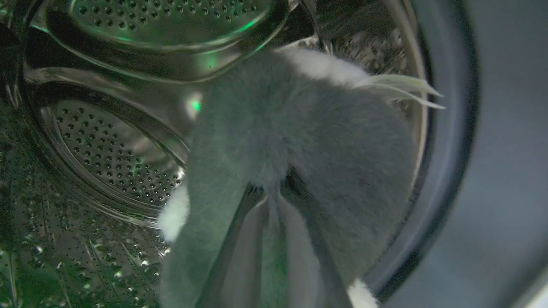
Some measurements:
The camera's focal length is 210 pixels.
measured depth of the point at column 426, row 281: 14.2 cm
measured depth of the point at column 399, row 292: 15.6 cm
measured depth of the point at column 492, row 260: 10.8 cm
measured depth of the point at column 499, row 250: 10.5 cm
measured depth of the point at column 493, row 273: 10.7 cm
measured depth of the point at column 462, row 294: 12.2 cm
distance the point at column 499, row 250 to the point at column 426, row 281: 5.6 cm
